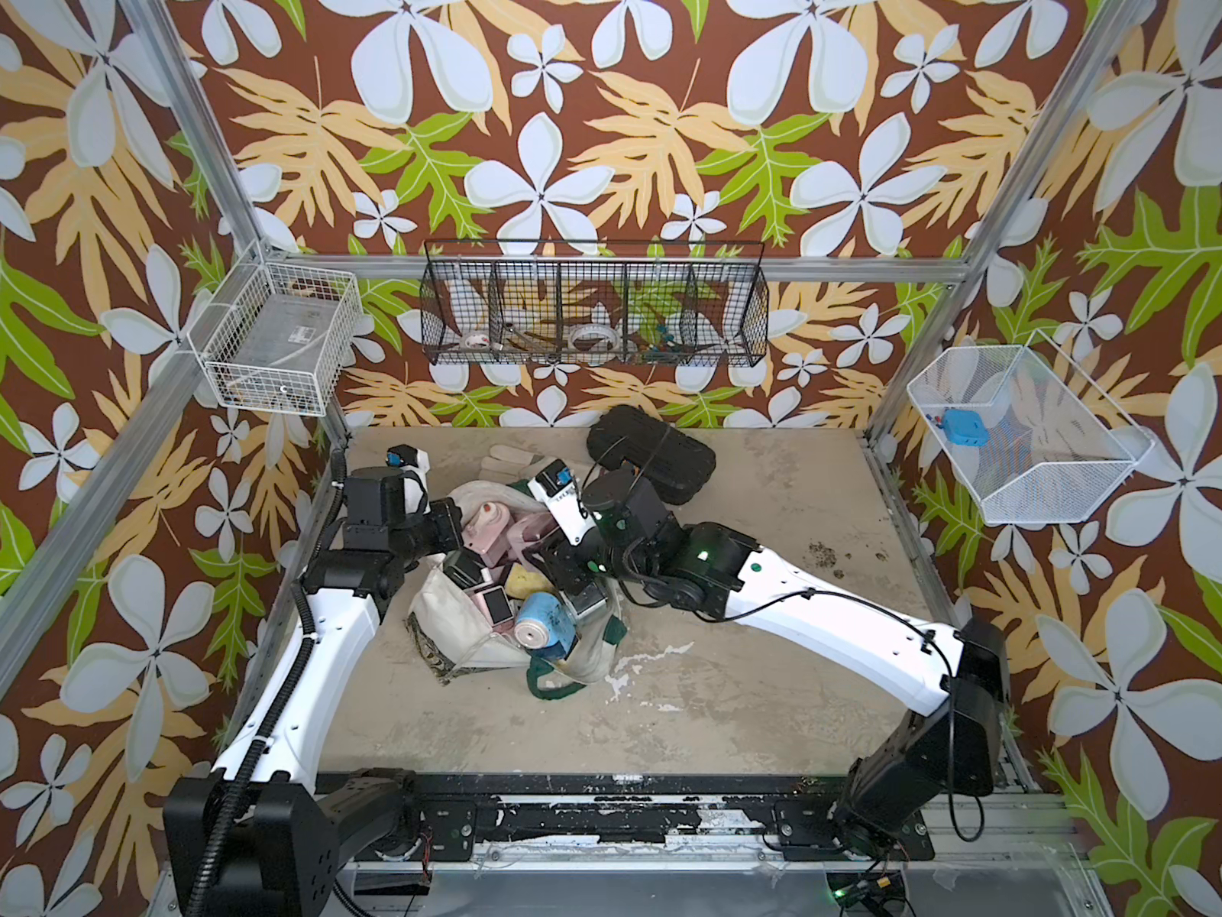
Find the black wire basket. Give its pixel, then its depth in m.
(496, 301), 0.985 m
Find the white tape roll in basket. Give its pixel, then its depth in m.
(606, 335), 0.996 m
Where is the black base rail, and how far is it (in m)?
(445, 819), 0.763 m
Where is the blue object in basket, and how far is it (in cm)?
(964, 427), 87.6 cm
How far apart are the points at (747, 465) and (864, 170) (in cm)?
55.0
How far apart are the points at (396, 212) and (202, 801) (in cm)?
82.8
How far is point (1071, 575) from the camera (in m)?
0.77
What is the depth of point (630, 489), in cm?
53.3
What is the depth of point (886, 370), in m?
1.15
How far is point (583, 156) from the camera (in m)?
0.83
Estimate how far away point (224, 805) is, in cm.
38.0
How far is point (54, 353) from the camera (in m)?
0.57
